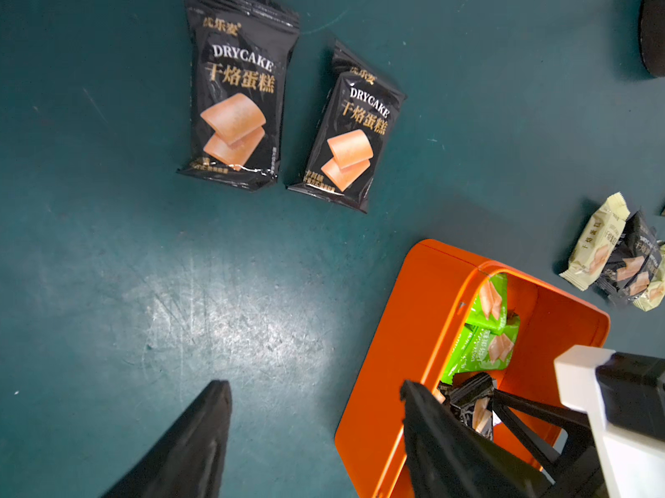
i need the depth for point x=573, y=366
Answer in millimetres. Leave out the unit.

172

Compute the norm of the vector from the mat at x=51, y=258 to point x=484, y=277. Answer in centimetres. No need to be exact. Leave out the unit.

22

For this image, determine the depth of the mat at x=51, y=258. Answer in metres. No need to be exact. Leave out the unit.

0.12

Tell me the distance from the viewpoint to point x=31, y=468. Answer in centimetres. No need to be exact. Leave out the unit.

14

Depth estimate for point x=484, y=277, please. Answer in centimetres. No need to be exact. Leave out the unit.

16

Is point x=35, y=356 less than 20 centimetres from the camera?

Yes

